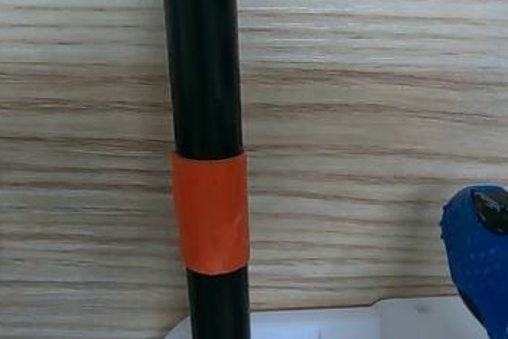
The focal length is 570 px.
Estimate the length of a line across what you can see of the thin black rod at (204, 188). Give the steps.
Actual size ≈ 1.3 cm
Edge pixels: (173, 190), (245, 186)
Size in the image = √((245 − 173)² + (190 − 186)²) = 72 px
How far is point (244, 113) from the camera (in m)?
0.12
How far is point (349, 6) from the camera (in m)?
0.12
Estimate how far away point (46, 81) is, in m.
0.12
